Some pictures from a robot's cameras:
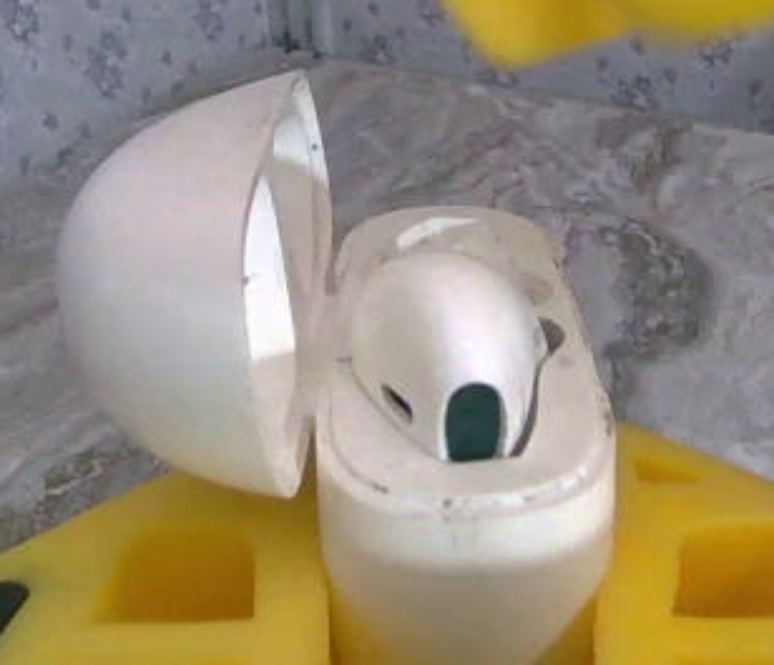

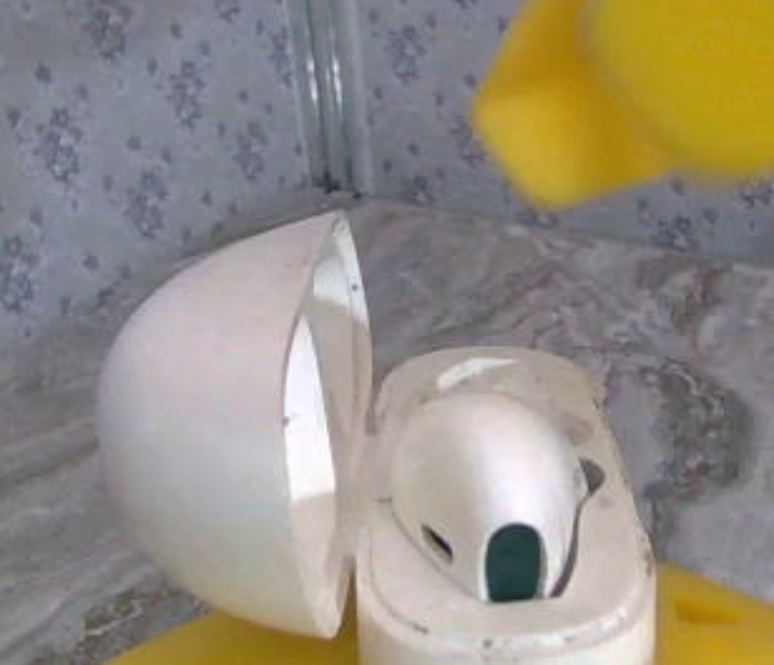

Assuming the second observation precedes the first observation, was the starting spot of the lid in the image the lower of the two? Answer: yes
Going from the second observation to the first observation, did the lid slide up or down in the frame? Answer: up
